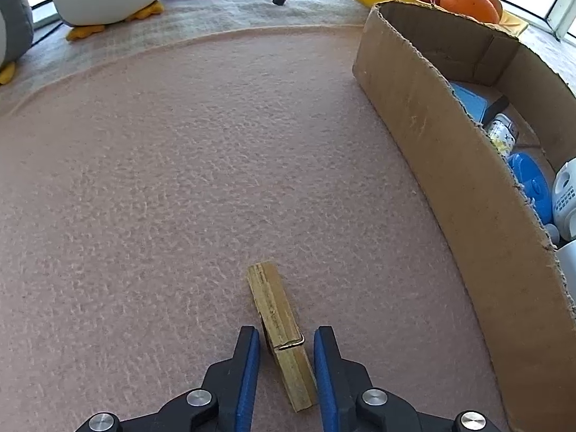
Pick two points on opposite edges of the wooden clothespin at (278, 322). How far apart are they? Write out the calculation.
Physical size ≈ 6.0 cm
Edge pixels: (255, 264), (311, 405)
Apparent size = √((311 − 255)² + (405 − 264)²) = 152 px
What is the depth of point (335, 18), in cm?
26.1
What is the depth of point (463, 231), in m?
0.135
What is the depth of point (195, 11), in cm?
24.6
